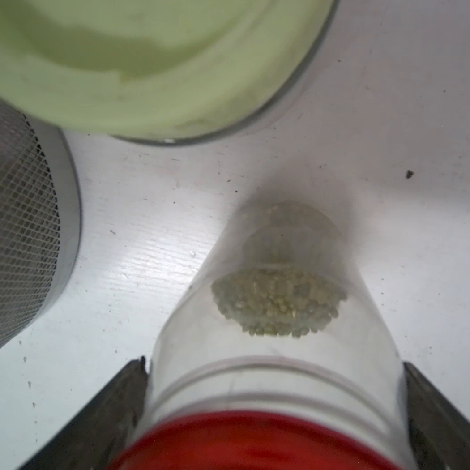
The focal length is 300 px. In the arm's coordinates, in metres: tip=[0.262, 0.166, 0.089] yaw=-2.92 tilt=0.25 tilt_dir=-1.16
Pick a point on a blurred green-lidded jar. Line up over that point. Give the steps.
Blurred green-lidded jar: pixel (113, 33)
Spot straight below the gripper: (276, 267)
Gap right in the picture ~ -0.028 m
Gap up in the picture ~ 0.087 m
Picture right, in the arm's axes = (cos(yaw), sin(yaw)) = (cos(-2.92), sin(-2.92)) = (-0.976, -0.220)
Picture up, in the arm's axes = (-sin(yaw), cos(yaw)) = (0.220, -0.976)
Move = gap right * picture right + gap up * picture up = -0.028 * (-0.976, -0.220) + 0.087 * (0.220, -0.976) = (0.046, -0.079) m
Goal = tip + move = (0.262, 0.166) + (0.046, -0.079) = (0.308, 0.087) m
Length of the move = sqrt(0.046**2 + (-0.079)**2) = 0.091 m
Lined up before moving (within 0.02 m)? 0.091 >= 0.02, so no
